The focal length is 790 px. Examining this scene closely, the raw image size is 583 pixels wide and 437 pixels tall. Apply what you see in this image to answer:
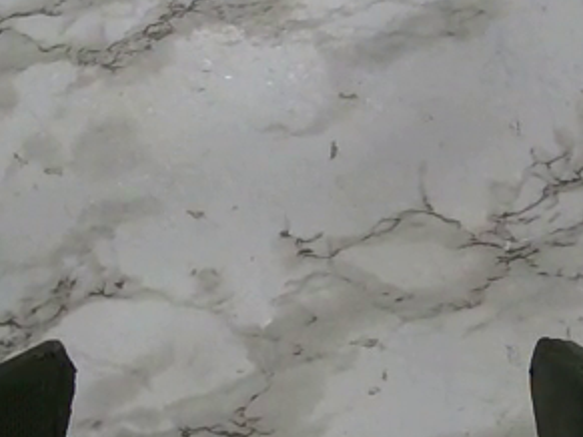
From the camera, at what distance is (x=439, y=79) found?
27.2cm

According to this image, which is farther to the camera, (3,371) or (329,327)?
(329,327)

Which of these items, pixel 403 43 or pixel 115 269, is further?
pixel 115 269

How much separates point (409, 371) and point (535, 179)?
0.285 feet

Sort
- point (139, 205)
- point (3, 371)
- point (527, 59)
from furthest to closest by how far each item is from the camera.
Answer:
point (139, 205) → point (527, 59) → point (3, 371)

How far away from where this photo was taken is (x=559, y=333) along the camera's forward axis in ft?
0.950

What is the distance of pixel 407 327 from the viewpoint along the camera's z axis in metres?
0.295

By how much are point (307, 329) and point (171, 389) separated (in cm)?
6.0

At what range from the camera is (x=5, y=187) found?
0.296 metres

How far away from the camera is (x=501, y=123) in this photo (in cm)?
27.4

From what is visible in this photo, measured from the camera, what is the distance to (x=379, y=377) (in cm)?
30.1

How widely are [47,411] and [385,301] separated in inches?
6.89

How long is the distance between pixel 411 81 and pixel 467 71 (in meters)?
0.020

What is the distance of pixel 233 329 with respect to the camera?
30.1cm

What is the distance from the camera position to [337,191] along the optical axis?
0.285 m

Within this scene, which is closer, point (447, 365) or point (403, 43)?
point (403, 43)

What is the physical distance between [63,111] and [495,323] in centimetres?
17.6

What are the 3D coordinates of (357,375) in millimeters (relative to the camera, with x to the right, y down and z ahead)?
(26, 61, 301)

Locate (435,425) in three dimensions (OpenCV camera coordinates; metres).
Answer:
(0.057, 0.082, 0.303)

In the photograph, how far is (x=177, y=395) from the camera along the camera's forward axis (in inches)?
12.20

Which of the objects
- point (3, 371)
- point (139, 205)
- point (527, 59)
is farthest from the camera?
point (139, 205)

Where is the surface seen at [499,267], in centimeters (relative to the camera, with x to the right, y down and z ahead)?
(7.7, 1.8, 28.6)

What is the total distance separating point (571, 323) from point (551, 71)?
9.4 centimetres
